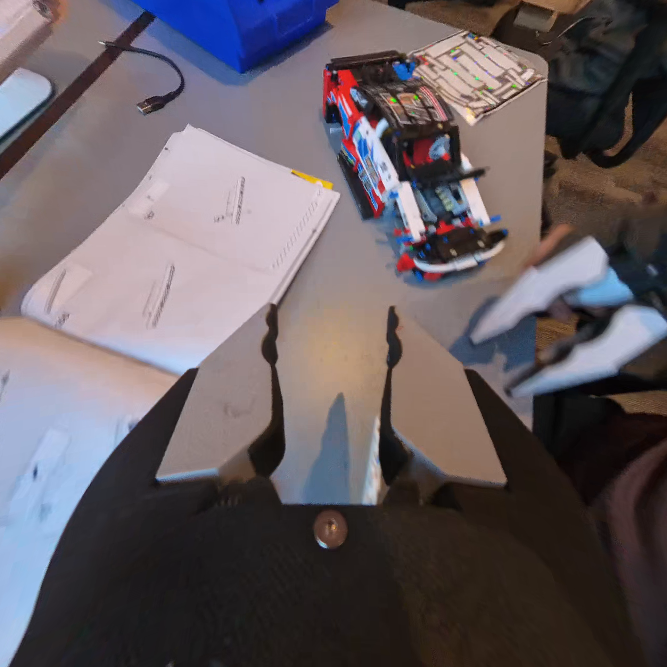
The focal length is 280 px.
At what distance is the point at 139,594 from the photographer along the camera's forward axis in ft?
0.139

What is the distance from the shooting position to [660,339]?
176 mm

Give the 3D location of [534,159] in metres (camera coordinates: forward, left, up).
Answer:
(0.388, -0.278, 0.242)

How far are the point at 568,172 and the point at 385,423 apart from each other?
1.942m

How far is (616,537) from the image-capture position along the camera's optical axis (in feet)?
0.835

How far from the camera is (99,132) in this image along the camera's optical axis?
1.052ft

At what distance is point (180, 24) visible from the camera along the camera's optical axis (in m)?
0.375

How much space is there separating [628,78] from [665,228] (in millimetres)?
890

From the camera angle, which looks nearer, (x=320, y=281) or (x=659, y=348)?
(x=659, y=348)

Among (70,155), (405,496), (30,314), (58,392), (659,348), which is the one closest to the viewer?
(405,496)

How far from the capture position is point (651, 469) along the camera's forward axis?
275mm

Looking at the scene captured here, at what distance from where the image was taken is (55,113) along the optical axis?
0.321m

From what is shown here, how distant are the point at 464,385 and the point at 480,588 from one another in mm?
51

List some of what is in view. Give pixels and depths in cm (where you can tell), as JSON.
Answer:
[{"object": "open instruction book", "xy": [173, 252], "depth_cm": 27.4}, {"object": "blue bin", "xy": [238, 25], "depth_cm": 32.2}, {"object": "table", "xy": [343, 281], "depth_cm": 29.5}, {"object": "black cable", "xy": [160, 99]}, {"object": "sticker sheet", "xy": [472, 68], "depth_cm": 43.8}]

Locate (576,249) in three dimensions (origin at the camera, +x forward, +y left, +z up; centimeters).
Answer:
(18.7, -16.3, 5.6)

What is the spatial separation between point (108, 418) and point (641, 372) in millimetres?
369

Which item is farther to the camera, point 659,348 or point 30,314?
point 30,314

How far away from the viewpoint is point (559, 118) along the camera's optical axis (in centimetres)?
81.5
